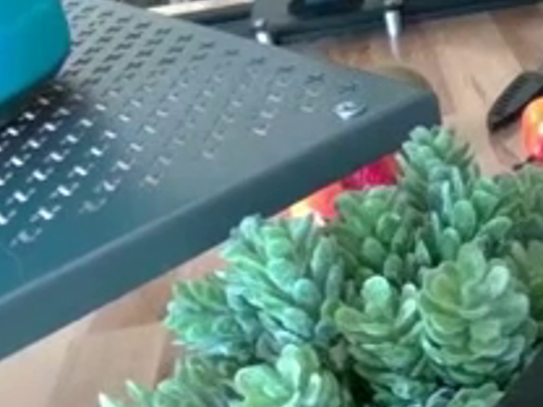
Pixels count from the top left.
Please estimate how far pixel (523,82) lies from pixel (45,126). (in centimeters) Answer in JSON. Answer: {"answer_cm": 40.2}
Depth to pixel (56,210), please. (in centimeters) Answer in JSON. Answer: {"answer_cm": 23.7}
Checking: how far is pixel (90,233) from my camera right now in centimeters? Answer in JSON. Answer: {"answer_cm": 22.1}
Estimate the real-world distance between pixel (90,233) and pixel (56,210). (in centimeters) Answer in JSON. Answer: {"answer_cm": 2.1}
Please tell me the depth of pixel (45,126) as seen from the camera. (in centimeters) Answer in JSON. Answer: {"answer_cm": 29.3}
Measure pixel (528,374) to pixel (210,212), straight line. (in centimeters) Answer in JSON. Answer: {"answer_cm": 13.8}
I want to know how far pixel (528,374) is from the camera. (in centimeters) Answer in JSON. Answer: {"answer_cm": 9.2}
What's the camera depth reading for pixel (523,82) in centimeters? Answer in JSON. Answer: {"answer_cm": 60.1}
